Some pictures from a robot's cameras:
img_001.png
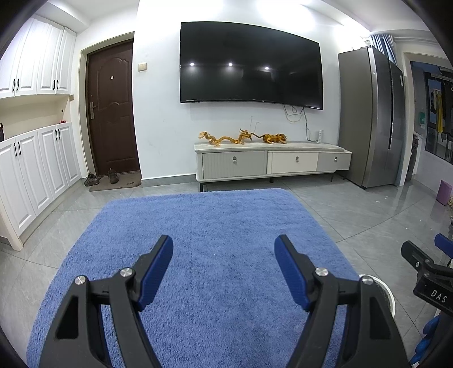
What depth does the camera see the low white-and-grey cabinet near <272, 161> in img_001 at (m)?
1.56
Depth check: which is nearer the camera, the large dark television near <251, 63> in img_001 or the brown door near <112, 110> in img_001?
large dark television
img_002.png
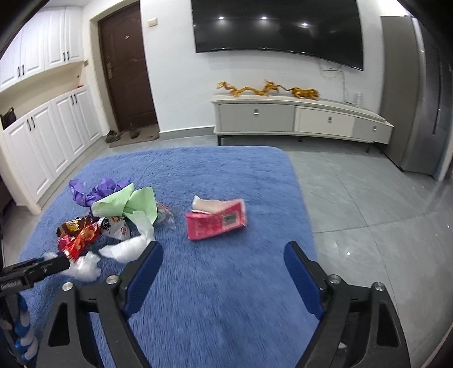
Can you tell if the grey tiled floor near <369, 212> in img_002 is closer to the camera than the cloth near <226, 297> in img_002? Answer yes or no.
no
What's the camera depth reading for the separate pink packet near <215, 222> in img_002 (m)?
0.20
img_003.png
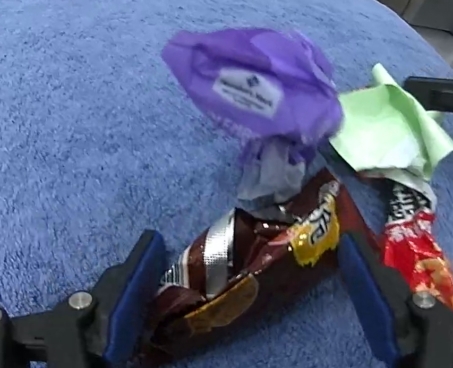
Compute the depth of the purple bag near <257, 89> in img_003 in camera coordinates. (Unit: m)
0.09
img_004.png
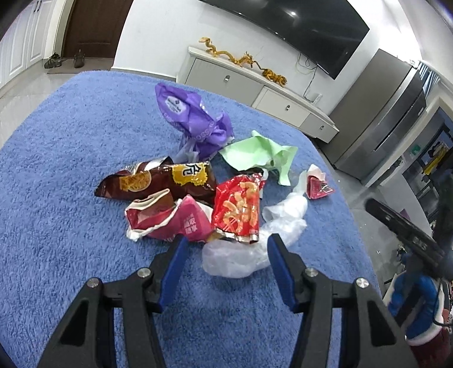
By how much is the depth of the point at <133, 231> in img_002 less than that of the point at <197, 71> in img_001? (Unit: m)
1.06
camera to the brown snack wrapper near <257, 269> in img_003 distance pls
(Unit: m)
0.10
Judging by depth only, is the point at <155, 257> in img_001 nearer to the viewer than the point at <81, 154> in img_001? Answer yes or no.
yes
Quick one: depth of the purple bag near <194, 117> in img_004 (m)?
0.15
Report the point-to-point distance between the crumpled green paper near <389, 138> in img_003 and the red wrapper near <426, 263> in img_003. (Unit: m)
0.06
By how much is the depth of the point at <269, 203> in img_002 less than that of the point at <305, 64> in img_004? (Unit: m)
1.16
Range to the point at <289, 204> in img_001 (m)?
0.44
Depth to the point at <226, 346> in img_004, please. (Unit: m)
0.10
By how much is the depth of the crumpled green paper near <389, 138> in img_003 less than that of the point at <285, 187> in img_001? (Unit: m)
1.52
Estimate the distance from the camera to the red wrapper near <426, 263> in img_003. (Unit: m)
0.13
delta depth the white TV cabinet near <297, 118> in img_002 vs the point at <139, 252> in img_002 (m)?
1.08
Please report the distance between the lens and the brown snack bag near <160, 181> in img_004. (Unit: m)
0.13
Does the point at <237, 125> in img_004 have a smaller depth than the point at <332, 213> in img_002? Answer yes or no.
yes
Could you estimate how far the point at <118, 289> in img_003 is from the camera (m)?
0.08
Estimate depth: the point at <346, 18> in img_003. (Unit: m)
0.29
